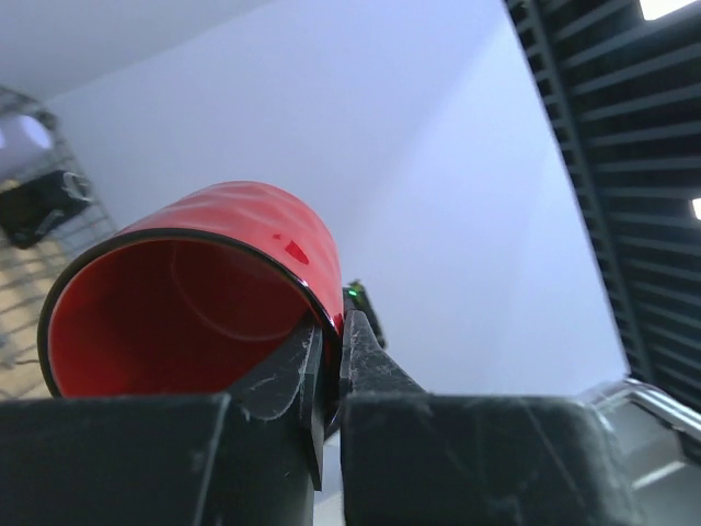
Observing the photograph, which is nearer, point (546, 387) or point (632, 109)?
point (546, 387)

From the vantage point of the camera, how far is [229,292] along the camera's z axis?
0.646 feet

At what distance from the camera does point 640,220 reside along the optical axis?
2.523 meters

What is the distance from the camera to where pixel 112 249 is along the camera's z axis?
11.7 cm

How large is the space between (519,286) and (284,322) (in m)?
0.811

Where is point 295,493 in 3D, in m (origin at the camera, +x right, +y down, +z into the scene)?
(-0.010, 0.039, 0.073)

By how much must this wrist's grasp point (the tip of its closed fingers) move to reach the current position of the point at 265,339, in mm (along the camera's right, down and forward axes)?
(-36, 17, 53)

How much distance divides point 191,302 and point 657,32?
8.235ft

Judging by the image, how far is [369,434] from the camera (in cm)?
3.2

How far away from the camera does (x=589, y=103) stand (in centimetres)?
248.9

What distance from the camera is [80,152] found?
2.514ft

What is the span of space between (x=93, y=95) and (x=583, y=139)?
103.41 inches

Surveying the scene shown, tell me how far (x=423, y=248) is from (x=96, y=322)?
2.514 ft

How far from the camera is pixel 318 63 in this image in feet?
2.589

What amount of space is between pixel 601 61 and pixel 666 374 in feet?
7.071

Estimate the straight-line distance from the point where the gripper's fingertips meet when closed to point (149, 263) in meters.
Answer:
0.080

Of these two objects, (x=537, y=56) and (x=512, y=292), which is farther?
(x=537, y=56)

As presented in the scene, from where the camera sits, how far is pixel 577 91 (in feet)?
8.145

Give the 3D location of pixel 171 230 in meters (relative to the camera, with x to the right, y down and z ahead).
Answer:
(-0.050, -0.011, 0.117)

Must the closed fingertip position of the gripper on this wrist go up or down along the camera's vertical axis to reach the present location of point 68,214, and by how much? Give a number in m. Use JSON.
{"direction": "up", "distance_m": 0.100}

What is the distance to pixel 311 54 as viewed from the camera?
0.785m

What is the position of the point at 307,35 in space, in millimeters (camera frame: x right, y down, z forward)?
(-85, -427, 778)

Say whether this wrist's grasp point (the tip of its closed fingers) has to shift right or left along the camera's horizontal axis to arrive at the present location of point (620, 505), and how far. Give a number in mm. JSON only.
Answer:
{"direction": "right", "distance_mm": 24}

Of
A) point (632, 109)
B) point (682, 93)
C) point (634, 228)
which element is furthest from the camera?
point (634, 228)

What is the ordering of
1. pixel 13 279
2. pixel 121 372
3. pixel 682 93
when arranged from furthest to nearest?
pixel 682 93
pixel 13 279
pixel 121 372

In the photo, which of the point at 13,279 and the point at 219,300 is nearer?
the point at 219,300

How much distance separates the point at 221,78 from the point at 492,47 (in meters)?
0.515
